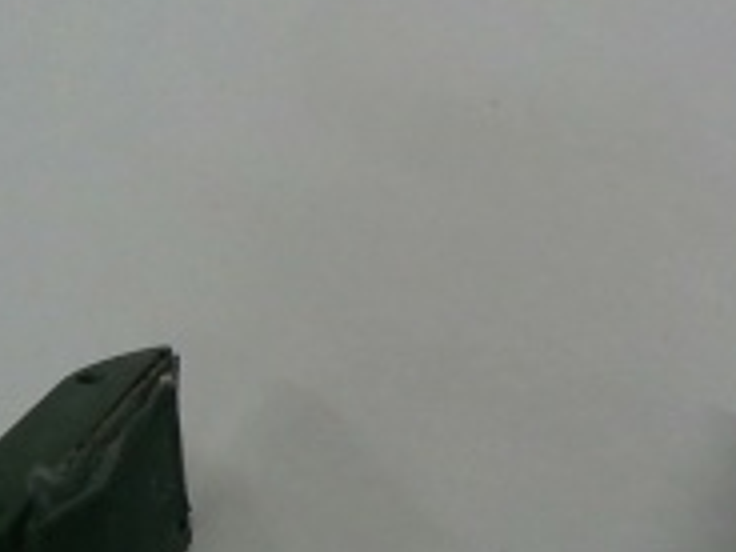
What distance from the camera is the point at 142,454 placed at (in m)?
0.080

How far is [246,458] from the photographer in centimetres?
11.2

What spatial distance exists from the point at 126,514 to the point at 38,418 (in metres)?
0.011

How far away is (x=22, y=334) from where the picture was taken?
0.407 feet

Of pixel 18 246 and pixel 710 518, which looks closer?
pixel 710 518

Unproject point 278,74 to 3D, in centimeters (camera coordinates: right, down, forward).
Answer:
(-1.5, -3.3, 14.9)

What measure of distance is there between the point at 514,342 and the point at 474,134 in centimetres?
3.8

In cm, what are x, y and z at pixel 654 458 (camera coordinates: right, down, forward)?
(3.7, 2.4, 10.9)

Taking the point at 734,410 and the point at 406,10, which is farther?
the point at 406,10

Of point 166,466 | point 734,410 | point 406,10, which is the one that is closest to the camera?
point 166,466

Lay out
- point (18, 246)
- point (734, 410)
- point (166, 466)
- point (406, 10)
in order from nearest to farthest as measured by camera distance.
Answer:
point (166, 466)
point (734, 410)
point (18, 246)
point (406, 10)

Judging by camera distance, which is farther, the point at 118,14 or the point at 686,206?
the point at 118,14

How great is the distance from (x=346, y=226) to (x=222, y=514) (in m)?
0.046

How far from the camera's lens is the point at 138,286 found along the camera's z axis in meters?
0.127

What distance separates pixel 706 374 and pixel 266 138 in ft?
0.248

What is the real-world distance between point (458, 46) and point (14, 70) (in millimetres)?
74

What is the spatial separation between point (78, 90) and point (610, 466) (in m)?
0.104

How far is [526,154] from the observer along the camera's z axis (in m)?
0.137

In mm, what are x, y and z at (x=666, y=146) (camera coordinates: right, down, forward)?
(47, -20, 136)

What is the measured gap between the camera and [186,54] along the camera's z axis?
0.498ft

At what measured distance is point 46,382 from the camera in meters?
0.120

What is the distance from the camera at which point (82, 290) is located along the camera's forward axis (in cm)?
12.8

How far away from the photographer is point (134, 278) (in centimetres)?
12.8
